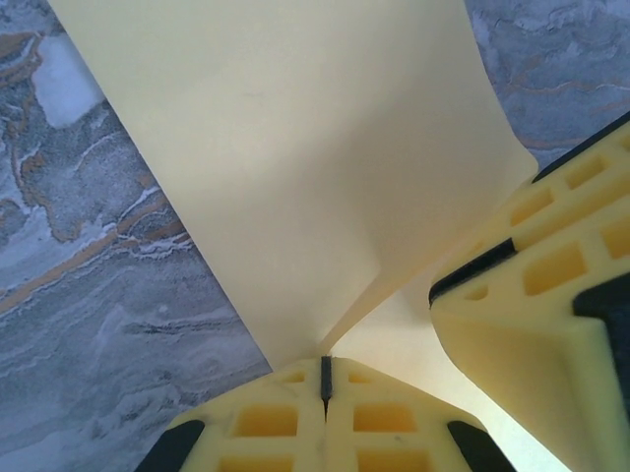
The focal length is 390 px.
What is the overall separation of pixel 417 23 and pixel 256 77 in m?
0.049

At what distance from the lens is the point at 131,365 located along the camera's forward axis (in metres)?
0.083

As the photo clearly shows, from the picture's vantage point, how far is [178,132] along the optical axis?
86 millimetres

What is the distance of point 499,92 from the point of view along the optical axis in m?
0.114

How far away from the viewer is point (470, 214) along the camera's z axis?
110mm

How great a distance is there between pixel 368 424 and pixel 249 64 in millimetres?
82

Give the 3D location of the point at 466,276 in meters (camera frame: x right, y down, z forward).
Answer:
(0.031, 0.008, 0.081)

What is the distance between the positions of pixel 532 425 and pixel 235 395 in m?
0.052

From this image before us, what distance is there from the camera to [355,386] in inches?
2.93

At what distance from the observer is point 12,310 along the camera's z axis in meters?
0.077

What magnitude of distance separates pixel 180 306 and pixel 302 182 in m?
0.041

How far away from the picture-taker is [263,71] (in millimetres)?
92

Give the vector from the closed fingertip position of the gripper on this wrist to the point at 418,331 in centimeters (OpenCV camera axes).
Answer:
(2.6, -0.9, 1.2)

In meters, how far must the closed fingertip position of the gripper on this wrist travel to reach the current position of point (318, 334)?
0.011

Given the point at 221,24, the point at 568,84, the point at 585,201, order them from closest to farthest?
the point at 585,201 → the point at 221,24 → the point at 568,84

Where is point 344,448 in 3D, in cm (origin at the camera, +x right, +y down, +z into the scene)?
(0.3, 3.0, 5.5)

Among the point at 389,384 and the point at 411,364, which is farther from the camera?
the point at 411,364

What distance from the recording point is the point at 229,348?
90mm

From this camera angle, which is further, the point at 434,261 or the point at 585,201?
the point at 434,261

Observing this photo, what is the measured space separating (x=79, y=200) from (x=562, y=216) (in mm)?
96

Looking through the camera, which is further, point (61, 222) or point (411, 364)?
point (411, 364)

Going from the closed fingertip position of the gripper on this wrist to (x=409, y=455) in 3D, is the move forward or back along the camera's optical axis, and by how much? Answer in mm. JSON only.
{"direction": "back", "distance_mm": 36}

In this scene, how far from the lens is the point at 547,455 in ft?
0.388

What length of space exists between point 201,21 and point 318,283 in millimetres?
67

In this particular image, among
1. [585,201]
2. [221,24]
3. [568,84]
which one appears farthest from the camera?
[568,84]

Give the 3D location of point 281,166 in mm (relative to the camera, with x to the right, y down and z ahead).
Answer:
(-9, -17, 94)

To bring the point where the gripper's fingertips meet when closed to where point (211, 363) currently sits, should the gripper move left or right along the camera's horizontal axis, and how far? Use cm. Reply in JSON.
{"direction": "left", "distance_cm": 2.6}
